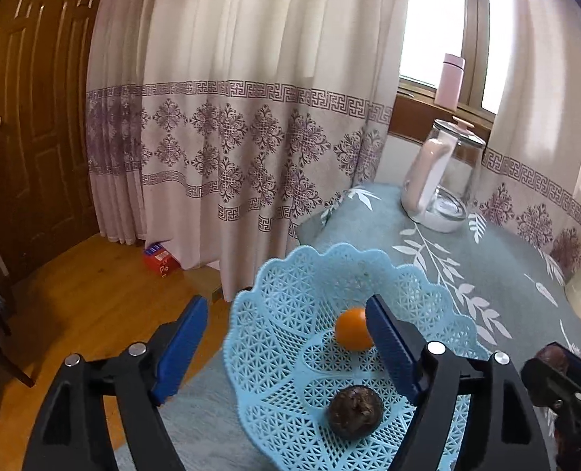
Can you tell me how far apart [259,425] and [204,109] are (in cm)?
89.1

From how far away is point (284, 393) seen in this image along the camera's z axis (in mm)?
151

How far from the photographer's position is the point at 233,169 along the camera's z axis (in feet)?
2.361

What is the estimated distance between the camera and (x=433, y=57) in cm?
53.6

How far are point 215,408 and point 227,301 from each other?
37.57 inches

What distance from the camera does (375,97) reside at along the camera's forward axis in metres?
0.527

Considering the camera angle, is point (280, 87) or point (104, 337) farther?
point (104, 337)

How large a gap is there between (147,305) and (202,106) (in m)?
0.884

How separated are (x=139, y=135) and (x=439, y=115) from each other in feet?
3.930

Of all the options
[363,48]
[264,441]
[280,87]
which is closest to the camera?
[264,441]

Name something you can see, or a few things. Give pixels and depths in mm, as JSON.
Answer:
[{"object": "blue basket", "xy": [287, 293], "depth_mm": 201}]

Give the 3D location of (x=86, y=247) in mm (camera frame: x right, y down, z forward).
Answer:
(-1283, 78, 1184)

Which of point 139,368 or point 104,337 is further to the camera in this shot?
point 104,337

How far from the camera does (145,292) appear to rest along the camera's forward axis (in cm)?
103.7

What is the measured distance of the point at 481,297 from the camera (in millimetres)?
270

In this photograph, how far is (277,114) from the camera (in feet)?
1.981

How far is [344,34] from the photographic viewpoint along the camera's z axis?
0.449 m

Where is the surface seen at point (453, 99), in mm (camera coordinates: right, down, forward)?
(429, -353, 475)
